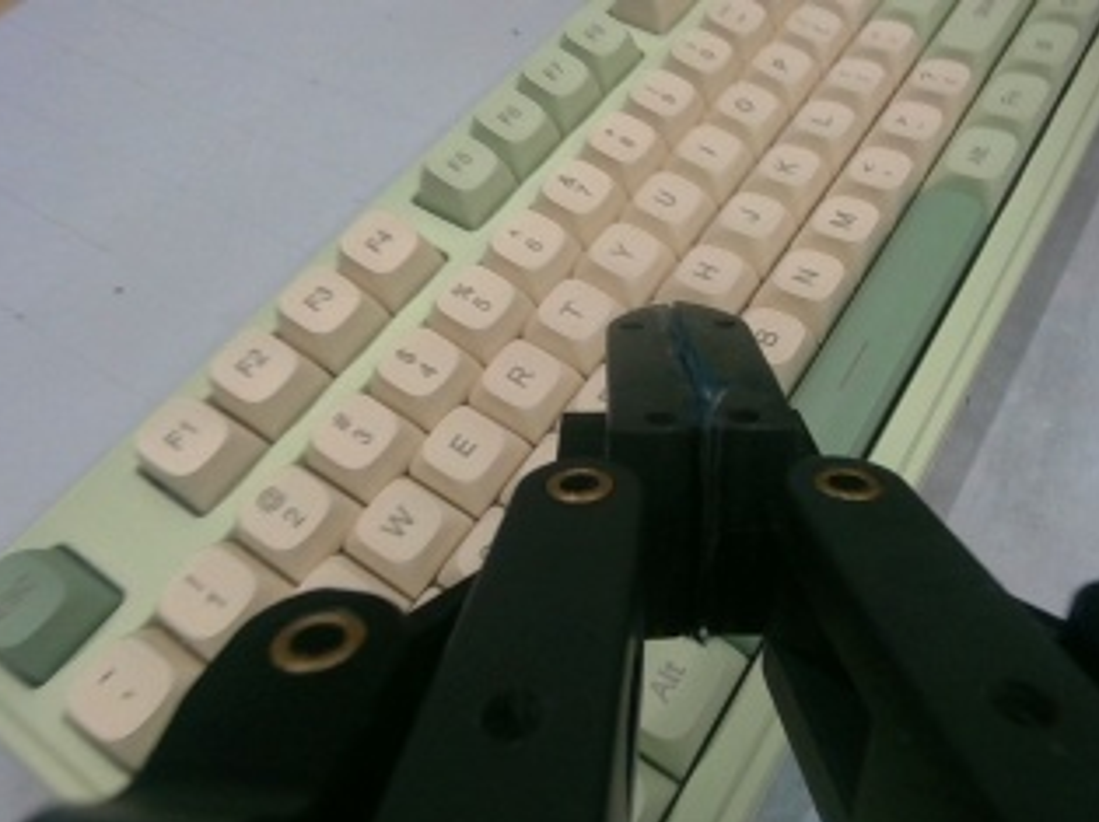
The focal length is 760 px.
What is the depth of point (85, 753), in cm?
12.6
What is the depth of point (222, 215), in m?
0.23
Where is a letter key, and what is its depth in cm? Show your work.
Pixel: (519, 379)
Edge pixels: (502, 421), (546, 354)
Span in pixels = √((546 − 502)² + (421 − 354)²) = 80 px
Actual span ≈ 1.6 cm
Distance = focal length × actual span / span in pixels = 760 × 1.6 / 80 = 15.2 cm
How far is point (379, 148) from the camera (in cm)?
24.3
